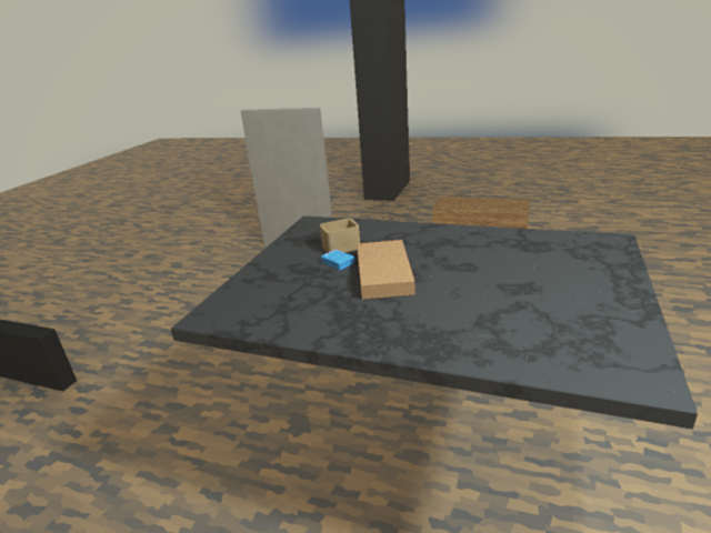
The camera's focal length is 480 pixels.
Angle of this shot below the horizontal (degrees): 27
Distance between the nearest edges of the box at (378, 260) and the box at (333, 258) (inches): 0.4
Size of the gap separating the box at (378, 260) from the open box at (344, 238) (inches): 1.4
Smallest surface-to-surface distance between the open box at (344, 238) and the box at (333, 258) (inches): 0.4
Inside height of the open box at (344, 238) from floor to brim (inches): 1.9
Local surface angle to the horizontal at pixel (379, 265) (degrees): 0
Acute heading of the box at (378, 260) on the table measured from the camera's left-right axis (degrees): 88
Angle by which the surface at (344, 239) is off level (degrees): 90
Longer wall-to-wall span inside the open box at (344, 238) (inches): 2.7
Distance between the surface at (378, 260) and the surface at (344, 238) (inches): 5.4
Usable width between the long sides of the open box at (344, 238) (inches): 2.1
